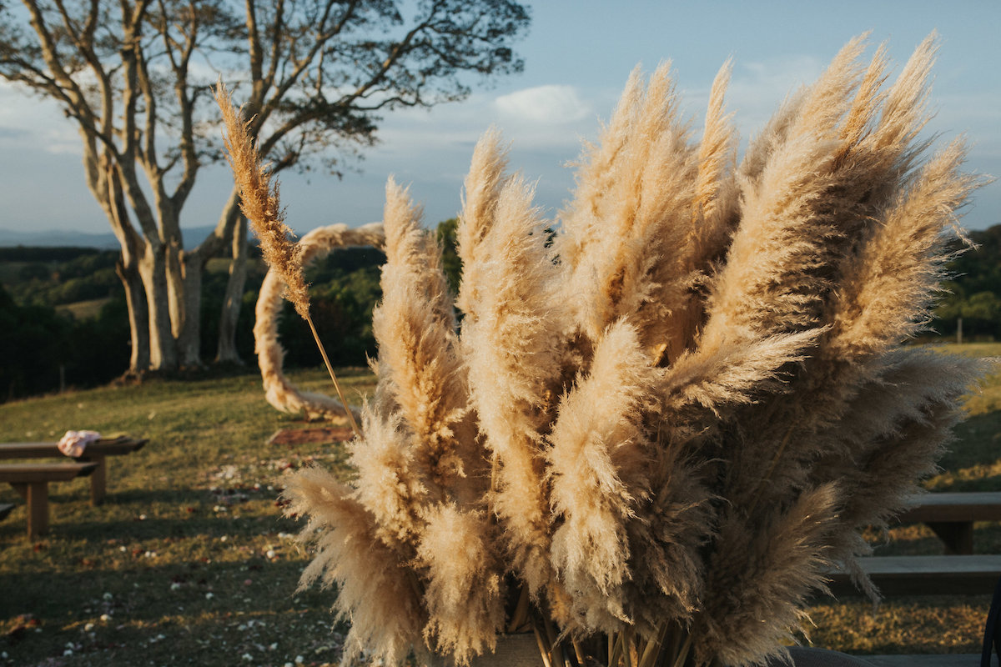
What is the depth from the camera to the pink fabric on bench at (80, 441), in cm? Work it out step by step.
Opposite edges: (60, 438), (100, 438)
Actual span across the line of sight ~ 32.6 cm
Span in the image = 100 - 60 = 40 px
Focal length ~ 680 px
Depth = focal length * actual span / span in the image = 680 * 32.6 / 40 = 554.2 cm
